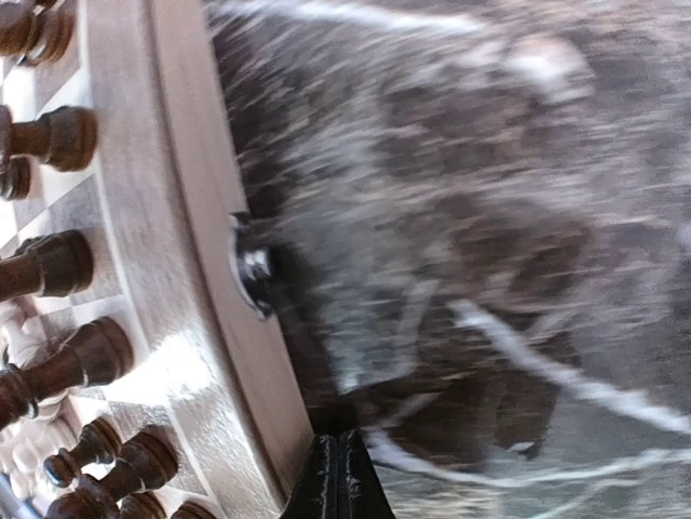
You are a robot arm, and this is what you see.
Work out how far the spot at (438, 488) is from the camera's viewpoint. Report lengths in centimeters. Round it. I'd estimate 9cm.
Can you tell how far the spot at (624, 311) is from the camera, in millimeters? The depth is 64mm.
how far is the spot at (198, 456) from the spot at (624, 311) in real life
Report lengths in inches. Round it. Estimated: 4in.
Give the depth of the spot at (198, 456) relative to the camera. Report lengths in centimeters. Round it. I'd estimate 8cm.
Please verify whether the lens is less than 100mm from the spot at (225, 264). Yes
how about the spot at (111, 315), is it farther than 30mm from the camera Yes
